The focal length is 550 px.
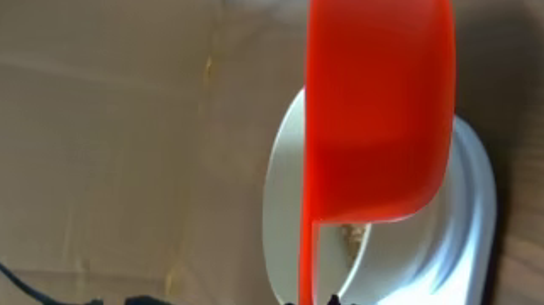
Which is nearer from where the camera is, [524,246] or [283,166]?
[524,246]

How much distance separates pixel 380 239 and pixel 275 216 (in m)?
0.15

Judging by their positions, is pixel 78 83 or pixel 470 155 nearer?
pixel 470 155

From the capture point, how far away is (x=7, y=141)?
105.7 cm

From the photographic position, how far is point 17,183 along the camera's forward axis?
1070mm

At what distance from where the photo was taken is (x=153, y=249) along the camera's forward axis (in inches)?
45.14

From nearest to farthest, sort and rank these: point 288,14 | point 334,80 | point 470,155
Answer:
point 334,80 → point 470,155 → point 288,14

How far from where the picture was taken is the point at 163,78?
3.647 ft

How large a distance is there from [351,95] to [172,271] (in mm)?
1118

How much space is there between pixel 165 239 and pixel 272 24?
1.777 feet

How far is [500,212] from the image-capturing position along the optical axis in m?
0.34

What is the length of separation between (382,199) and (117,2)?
3.488 ft

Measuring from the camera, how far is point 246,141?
0.84 metres

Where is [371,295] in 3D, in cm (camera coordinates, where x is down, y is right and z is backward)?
(8.8, 6.2, -33.4)

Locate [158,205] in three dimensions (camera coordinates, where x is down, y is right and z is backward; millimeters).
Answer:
(110, -231, -1140)

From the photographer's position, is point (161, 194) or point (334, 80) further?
point (161, 194)

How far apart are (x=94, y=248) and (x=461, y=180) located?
930mm

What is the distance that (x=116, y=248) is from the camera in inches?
44.43

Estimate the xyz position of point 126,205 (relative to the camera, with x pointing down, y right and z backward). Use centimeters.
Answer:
(10.8, -29.2, -112.3)

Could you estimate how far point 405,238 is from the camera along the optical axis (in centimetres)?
31.5

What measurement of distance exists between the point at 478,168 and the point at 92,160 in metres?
0.90

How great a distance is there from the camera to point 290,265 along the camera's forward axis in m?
0.42

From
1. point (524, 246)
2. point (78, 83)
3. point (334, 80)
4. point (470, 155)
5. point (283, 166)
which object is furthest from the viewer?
point (78, 83)
